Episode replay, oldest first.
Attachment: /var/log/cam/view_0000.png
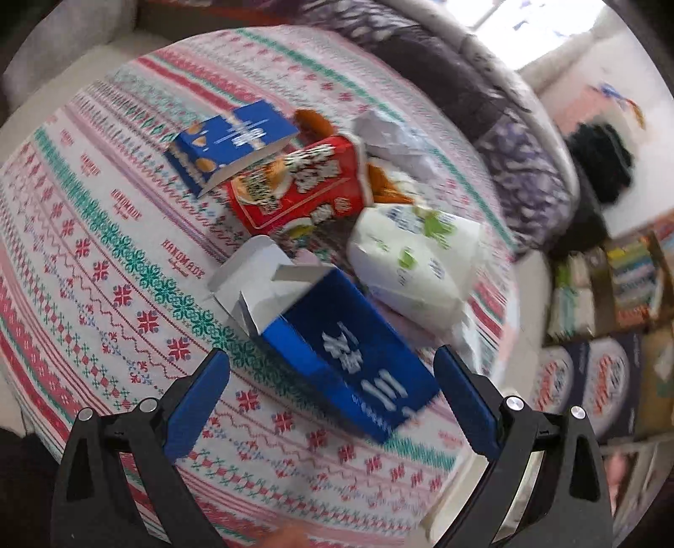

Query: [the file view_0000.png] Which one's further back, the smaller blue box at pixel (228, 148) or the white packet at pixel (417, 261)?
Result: My answer is the smaller blue box.
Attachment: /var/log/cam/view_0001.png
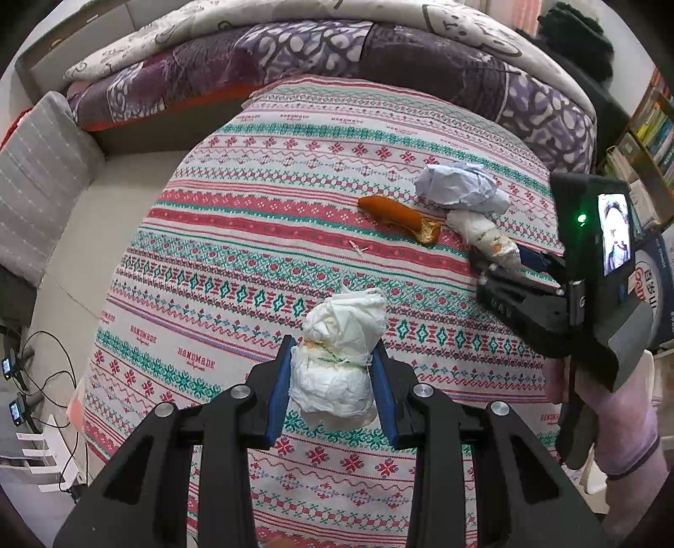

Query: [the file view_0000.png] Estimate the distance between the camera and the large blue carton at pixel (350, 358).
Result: Maybe 5.4 inches.
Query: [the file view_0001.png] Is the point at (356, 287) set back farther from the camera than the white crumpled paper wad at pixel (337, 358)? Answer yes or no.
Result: Yes.
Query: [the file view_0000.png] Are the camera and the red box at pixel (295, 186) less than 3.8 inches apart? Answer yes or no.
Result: No.
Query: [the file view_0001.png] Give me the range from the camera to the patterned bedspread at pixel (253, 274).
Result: Around 9.0 inches.
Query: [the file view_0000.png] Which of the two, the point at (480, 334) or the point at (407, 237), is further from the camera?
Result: The point at (480, 334) is further.
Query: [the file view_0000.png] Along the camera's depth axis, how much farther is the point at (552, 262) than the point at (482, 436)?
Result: 36.4 inches, approximately.
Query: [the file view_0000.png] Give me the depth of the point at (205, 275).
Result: Roughly 6.5 inches.
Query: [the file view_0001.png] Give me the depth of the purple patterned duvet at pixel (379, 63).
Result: The purple patterned duvet at pixel (379, 63) sits about 13.0 inches away.
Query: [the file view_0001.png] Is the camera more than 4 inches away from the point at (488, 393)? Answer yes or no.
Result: Yes.
